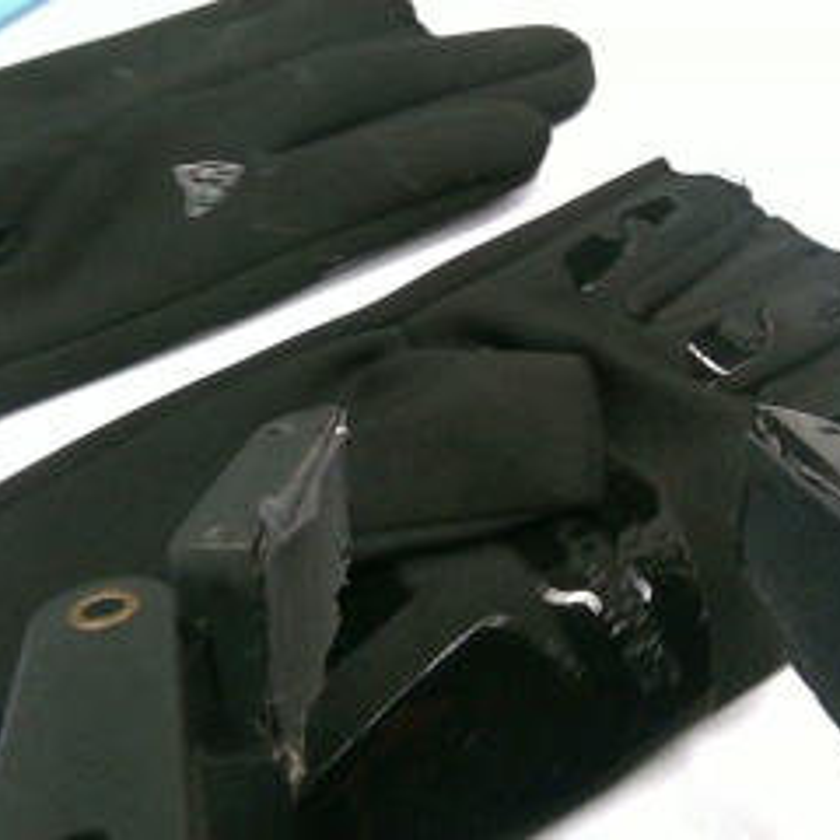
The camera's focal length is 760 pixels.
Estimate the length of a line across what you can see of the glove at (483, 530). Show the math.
Physical size ≈ 10.0 cm
Edge pixels: (374, 305), (605, 781)
Size in the image = √((605 − 374)² + (781 − 305)²) = 529 px
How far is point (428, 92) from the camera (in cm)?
17.8
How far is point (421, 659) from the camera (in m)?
0.11
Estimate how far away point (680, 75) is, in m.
0.20
